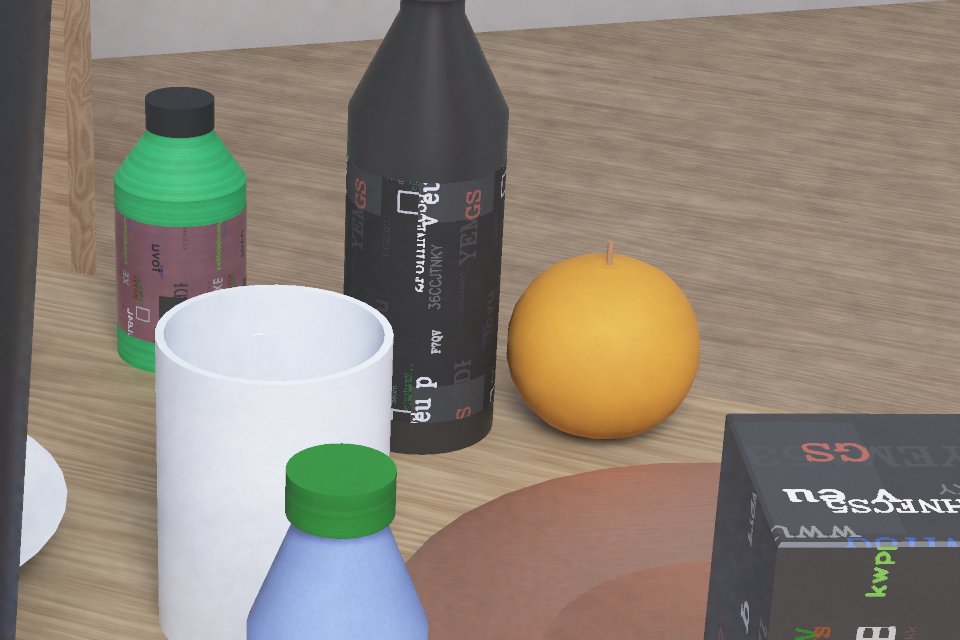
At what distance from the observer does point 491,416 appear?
0.999 metres

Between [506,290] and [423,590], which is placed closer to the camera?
[423,590]

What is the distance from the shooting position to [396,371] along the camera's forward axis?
963 millimetres

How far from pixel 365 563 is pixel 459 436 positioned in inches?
14.03

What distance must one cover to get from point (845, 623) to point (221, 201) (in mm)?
578

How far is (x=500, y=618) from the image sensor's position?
2.778 ft

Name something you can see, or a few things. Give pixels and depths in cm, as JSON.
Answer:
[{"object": "bottle", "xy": [175, 218], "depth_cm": 100.5}]

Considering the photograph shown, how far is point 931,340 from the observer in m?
3.018

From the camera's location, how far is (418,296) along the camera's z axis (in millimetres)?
948

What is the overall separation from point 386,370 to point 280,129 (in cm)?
285.5

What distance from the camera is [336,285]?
10.145 ft

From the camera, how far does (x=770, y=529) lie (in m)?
0.473

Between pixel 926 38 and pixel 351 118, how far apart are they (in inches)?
134.51

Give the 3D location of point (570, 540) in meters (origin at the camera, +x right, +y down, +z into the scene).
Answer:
(0.035, 0.085, 0.897)

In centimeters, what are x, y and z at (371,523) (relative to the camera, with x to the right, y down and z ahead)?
(-2.9, 5.4, 62.1)

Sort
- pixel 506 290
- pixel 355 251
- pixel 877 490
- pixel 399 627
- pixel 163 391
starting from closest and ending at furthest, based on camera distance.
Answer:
pixel 877 490, pixel 399 627, pixel 163 391, pixel 355 251, pixel 506 290

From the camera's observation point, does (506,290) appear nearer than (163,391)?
No

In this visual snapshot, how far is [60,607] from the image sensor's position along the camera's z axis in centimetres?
85.7
